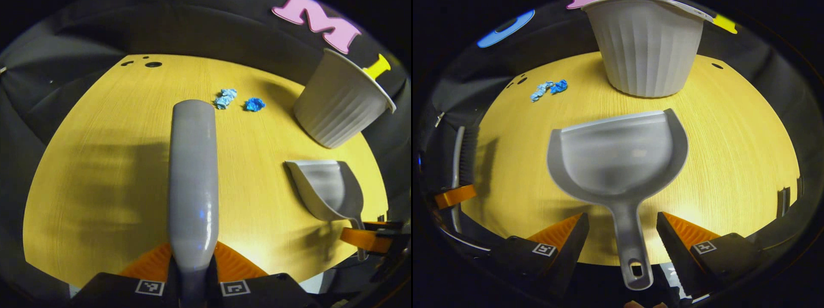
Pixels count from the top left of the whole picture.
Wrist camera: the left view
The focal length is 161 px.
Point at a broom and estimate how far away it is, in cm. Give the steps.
Pixel: (193, 180)
Edge pixels: (167, 223), (218, 223)
Apparent size = 218 - 167 = 51 px
Actual size ≈ 3.3 cm
Depth = focal length × actual size / apparent size = 161 × 3.3 / 51 = 10.4 cm
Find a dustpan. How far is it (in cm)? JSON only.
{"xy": [327, 188], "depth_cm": 25.3}
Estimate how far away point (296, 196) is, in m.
0.25
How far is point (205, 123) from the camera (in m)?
0.12
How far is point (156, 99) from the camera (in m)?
0.31
